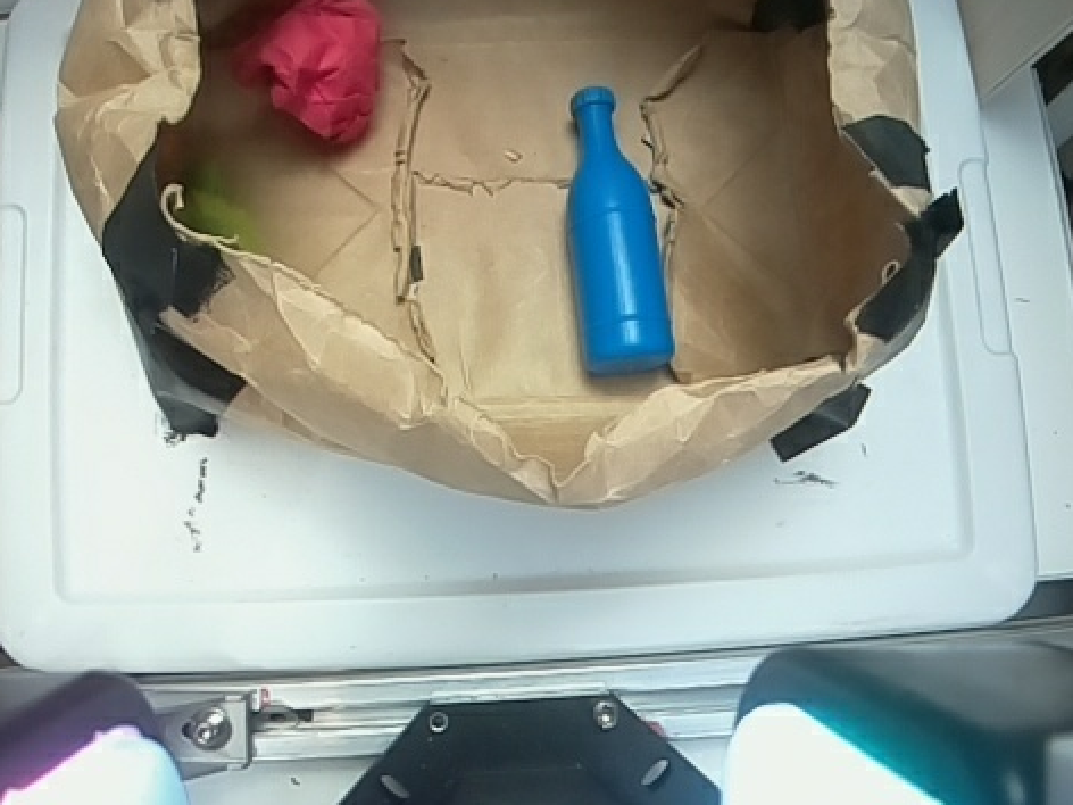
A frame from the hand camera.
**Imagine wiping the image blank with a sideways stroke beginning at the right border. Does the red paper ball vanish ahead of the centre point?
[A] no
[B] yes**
A

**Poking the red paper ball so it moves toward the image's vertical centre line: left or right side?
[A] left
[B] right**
A

